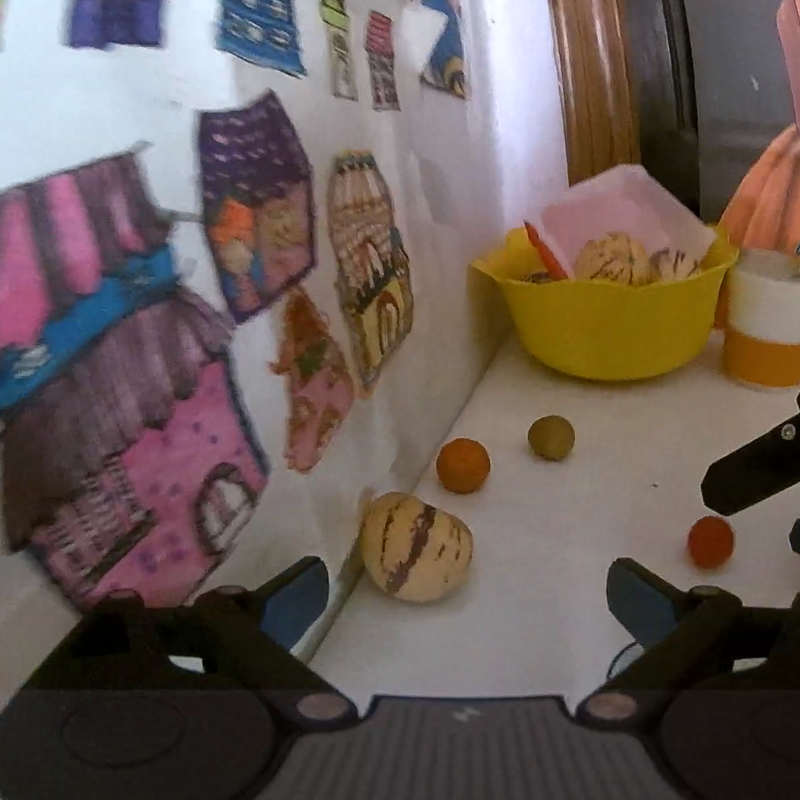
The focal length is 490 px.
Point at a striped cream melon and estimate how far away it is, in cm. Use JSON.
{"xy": [415, 547], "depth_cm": 18.8}
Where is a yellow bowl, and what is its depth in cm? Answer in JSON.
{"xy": [607, 322], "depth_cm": 31.4}
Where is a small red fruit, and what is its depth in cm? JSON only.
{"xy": [711, 542], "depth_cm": 20.0}
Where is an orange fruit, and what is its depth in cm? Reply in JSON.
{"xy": [463, 465], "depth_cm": 26.7}
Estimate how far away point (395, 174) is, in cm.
22.6
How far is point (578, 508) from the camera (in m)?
0.256
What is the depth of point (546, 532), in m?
0.243
